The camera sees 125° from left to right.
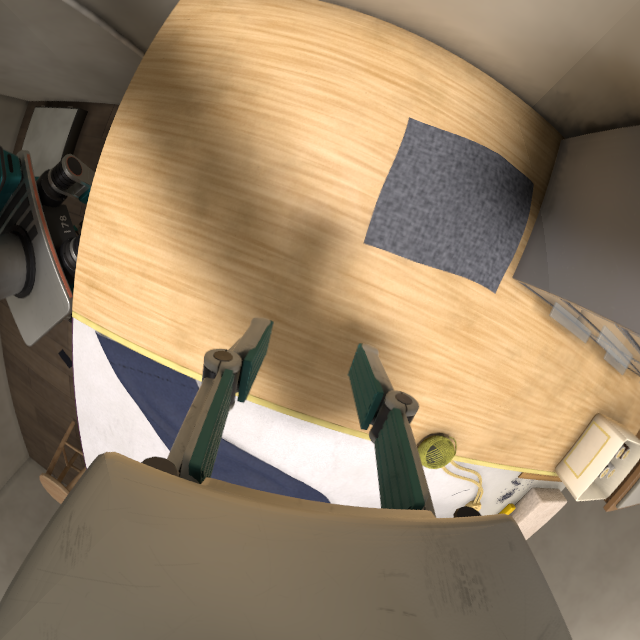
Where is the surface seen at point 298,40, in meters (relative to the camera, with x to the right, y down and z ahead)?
(-0.020, -0.259, 0.184)

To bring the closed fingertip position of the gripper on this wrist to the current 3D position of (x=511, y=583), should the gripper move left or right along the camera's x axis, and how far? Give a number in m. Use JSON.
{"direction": "right", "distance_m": 0.042}

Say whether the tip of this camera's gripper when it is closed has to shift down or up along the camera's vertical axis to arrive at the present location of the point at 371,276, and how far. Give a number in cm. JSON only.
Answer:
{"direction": "up", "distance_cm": 6.3}

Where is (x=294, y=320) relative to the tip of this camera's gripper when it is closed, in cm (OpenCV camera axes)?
(-1.9, -2.4, 10.2)

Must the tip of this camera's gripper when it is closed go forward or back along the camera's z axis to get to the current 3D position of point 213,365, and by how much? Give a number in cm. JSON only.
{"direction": "back", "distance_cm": 5.6}

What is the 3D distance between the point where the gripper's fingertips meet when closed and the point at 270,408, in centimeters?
16.0

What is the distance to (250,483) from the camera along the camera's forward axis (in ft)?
1.214

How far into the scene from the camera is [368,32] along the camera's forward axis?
0.587ft

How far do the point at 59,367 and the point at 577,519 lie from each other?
10.660ft

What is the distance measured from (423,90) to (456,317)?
0.736 ft

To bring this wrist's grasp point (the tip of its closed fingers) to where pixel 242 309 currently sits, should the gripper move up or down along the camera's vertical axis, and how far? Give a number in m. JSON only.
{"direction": "up", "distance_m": 0.034}

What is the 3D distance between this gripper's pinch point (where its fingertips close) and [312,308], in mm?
104

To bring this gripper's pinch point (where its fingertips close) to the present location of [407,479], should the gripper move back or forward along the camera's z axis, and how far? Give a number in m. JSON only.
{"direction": "back", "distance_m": 0.087}

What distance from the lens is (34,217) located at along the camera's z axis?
1.421 ft

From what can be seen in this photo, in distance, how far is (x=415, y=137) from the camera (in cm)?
21.6

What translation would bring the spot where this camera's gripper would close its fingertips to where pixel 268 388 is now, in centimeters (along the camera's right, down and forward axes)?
(-4.9, 4.7, 12.6)

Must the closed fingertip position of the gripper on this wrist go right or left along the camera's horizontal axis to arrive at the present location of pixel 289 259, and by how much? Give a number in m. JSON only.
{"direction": "left", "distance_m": 0.022}

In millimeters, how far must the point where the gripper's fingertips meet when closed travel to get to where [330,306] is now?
105

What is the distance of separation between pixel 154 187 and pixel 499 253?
342 mm

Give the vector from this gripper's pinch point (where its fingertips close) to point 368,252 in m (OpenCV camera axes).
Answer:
(0.048, -0.084, 0.081)
